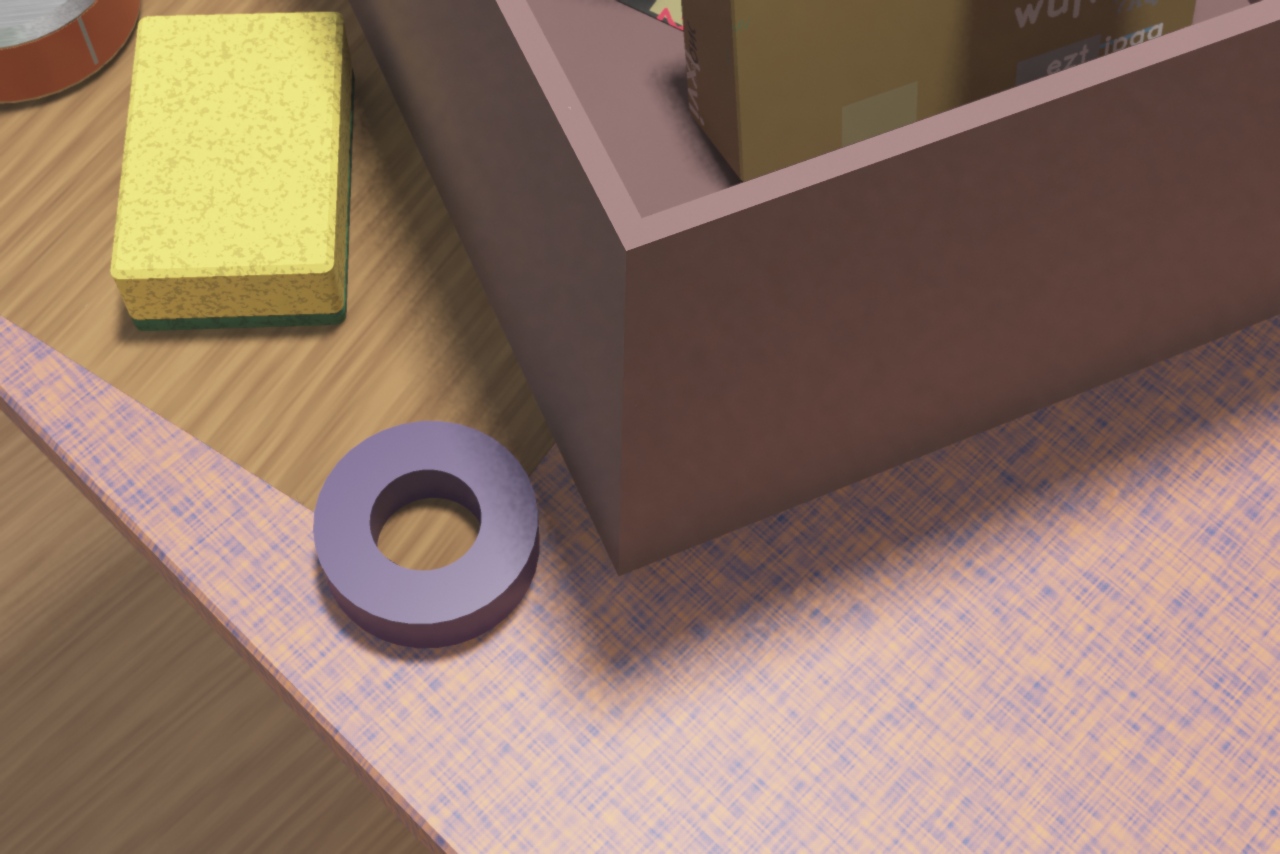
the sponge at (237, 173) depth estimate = 530 mm
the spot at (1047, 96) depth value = 377 mm
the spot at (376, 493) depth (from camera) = 495 mm
